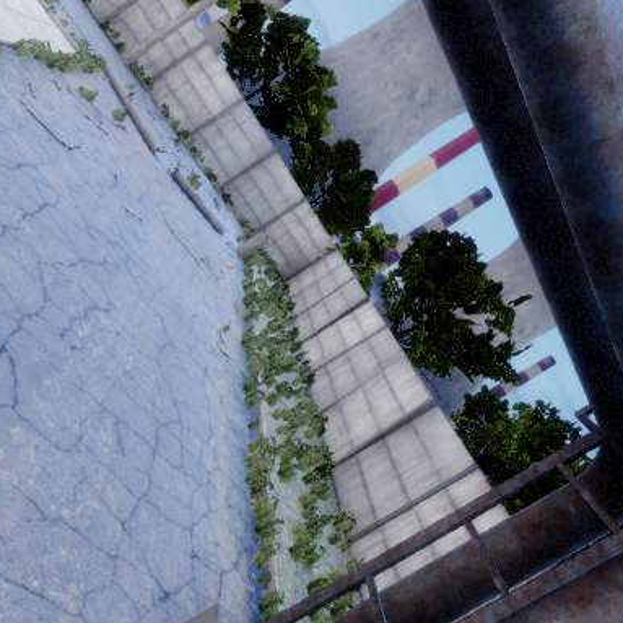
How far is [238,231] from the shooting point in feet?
87.9

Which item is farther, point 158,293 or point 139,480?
point 158,293

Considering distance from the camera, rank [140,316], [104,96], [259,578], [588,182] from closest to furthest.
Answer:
[588,182]
[259,578]
[140,316]
[104,96]

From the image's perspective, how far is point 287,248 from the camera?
100.0ft

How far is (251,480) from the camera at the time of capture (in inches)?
368

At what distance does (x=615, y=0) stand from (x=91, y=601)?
575 centimetres

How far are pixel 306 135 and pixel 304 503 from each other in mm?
29500

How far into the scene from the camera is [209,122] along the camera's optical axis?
27.6m

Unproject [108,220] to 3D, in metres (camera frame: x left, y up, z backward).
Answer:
(4.10, 1.80, -11.13)

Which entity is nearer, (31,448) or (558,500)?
(558,500)

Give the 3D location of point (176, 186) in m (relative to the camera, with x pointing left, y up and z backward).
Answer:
(4.77, 4.39, -19.50)

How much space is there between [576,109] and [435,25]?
120cm

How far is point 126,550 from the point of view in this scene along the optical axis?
5.54 m

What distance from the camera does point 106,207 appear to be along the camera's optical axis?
37.8 feet

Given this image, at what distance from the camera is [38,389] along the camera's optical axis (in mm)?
5940

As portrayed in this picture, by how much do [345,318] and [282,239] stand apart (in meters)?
9.23

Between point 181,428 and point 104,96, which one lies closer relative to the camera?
point 181,428

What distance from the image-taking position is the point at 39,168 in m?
9.65

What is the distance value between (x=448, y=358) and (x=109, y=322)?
57.4 ft

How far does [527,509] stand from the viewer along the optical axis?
5.00m

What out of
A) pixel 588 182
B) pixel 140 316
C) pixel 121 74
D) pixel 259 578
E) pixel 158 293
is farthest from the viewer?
pixel 121 74

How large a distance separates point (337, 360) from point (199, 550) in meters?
13.7

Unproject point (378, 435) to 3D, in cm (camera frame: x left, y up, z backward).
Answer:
(-198, -366, -1488)
